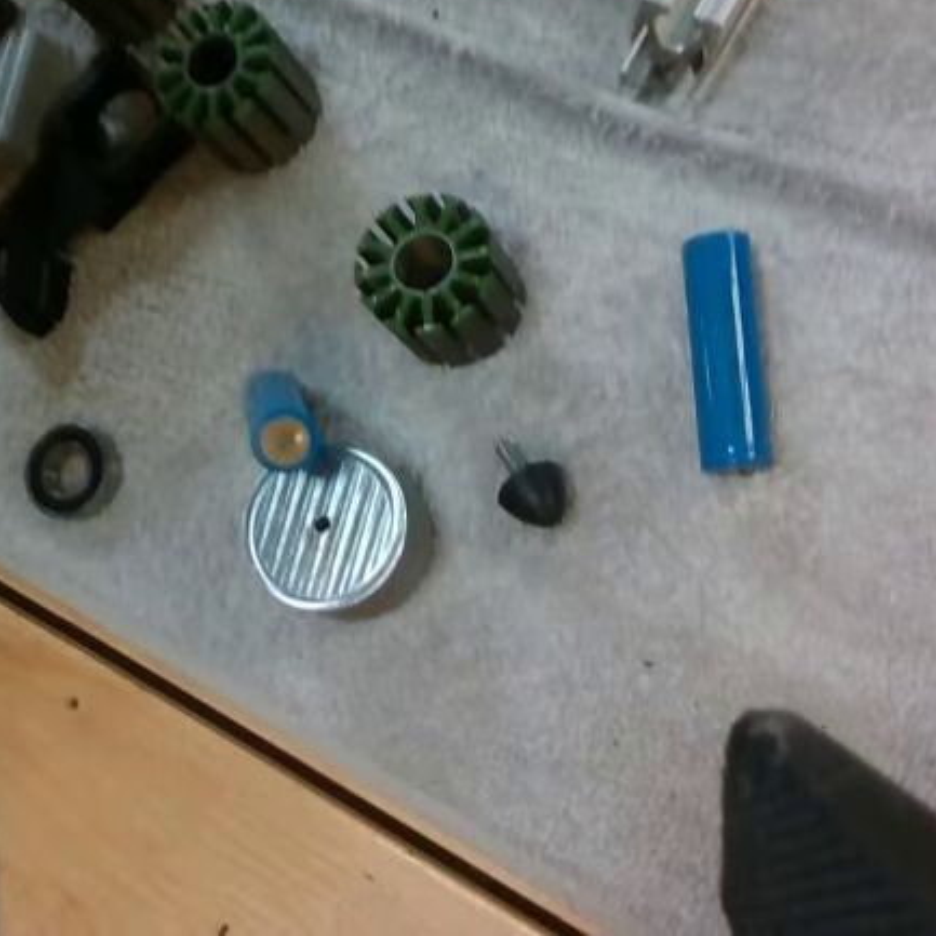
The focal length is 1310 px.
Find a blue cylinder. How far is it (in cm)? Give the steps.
Pixel: (716, 260)
Endpoints: (715, 234), (739, 470)
Size in pixels = √((739 - 715)² + (470 - 234)²) = 237 px
Actual size ≈ 6.5 cm
Depth = focal length · actual size / size in pixels = 1310 · 6.5 / 237 = 35.9 cm
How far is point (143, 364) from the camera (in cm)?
43.4
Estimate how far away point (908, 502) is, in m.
0.34
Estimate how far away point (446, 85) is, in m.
0.41
